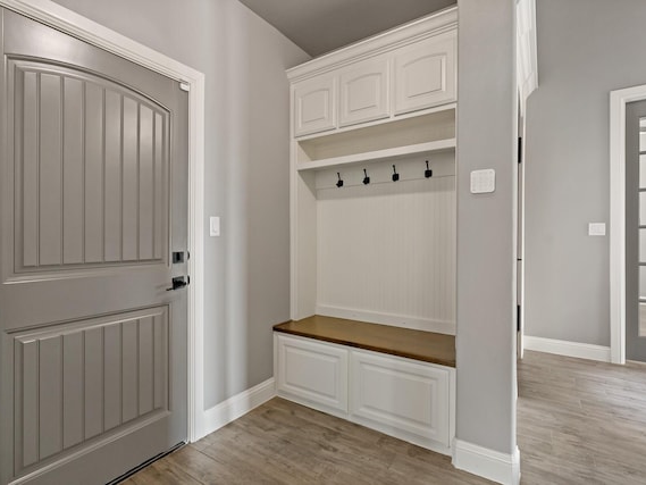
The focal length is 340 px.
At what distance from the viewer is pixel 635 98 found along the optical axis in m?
3.04

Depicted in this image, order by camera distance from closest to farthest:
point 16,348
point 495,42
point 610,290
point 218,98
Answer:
point 16,348 → point 495,42 → point 218,98 → point 610,290

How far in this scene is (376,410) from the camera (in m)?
2.08

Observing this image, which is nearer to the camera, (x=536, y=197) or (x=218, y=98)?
(x=218, y=98)

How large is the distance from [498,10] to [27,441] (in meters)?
2.81

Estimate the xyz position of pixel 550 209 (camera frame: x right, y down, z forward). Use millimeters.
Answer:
(2257, -328, 3424)

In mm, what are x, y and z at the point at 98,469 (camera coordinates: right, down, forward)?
(-1050, 1059, 1547)

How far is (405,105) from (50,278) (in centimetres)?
214

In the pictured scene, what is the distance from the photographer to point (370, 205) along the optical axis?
2.71 metres

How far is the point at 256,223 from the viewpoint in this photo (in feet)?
7.93

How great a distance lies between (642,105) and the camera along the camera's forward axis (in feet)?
10.1

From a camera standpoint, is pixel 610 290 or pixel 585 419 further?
pixel 610 290

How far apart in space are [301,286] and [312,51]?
2.00 m

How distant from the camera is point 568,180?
3.34 m

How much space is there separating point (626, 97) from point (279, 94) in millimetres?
3057

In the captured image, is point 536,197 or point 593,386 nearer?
point 593,386

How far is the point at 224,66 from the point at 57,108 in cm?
106

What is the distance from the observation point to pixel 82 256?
149cm

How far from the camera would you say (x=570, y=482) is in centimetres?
164

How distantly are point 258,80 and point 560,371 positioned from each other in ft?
11.2

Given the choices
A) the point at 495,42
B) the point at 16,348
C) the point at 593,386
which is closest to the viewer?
the point at 16,348

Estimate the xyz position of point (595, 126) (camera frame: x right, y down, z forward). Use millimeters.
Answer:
(2530, -1078, 3209)

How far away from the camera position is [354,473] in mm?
1697
